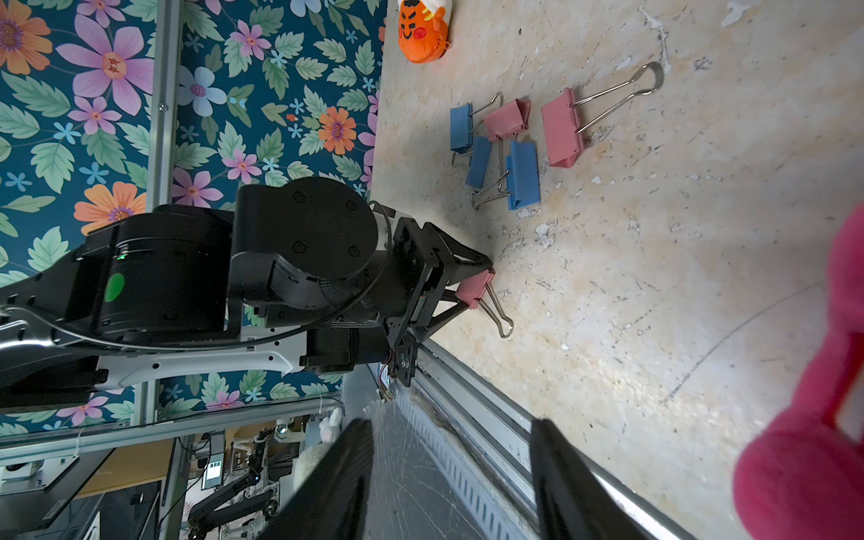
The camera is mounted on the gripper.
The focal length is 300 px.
Left of the end effector or right of it, where's the pink plush toy at pixel (799, 471)?
A) right B) left
Answer:
A
What is the fingertip distance to the pink clip at pixel (505, 122)?
A) 104.2 cm B) 66.7 cm C) 42.7 cm D) 27.4 cm
Answer:
D
